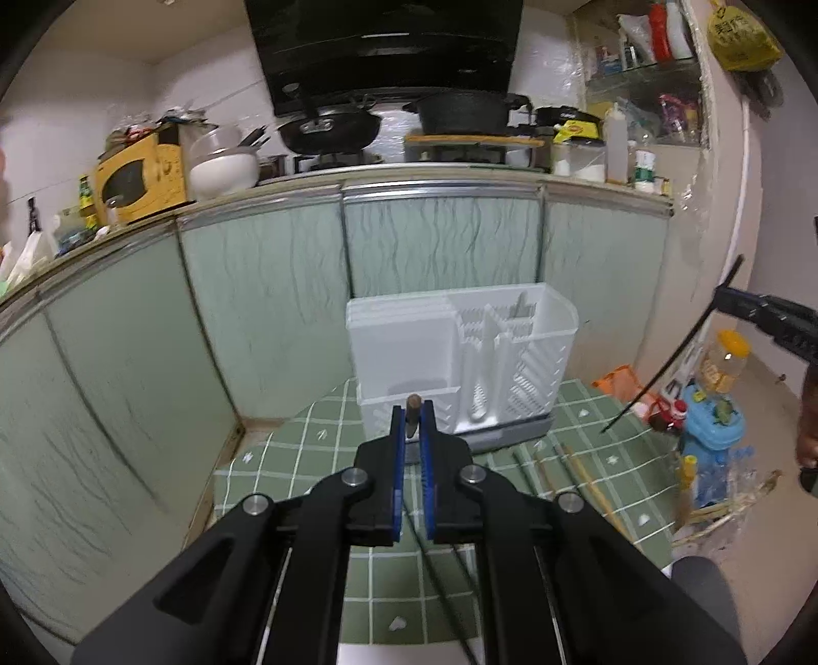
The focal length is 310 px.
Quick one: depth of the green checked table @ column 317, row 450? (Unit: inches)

15.0in

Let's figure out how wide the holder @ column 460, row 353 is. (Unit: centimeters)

17.0cm

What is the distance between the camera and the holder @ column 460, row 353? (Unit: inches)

11.8in

